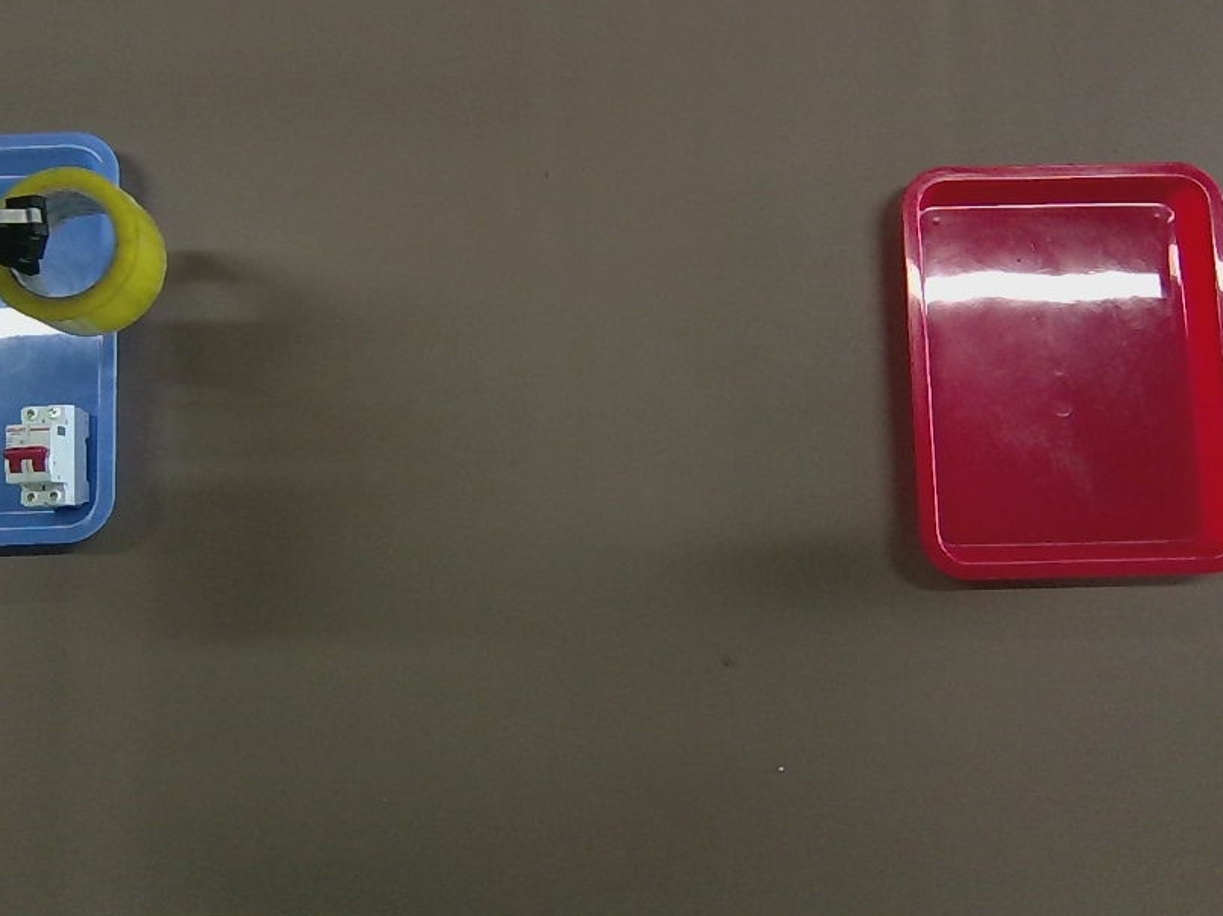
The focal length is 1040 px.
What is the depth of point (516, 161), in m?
0.880
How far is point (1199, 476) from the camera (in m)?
0.842
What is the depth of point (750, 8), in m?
0.889
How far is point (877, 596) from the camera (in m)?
0.843
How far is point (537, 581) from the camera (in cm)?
84.3
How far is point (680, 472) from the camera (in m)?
0.847
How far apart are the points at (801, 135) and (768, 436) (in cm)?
25.7
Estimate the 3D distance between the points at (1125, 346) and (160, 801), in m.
0.859
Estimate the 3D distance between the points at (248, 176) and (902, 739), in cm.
70.8
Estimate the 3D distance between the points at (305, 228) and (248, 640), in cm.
34.3
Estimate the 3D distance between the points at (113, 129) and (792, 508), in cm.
65.0
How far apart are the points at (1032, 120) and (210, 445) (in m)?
0.742
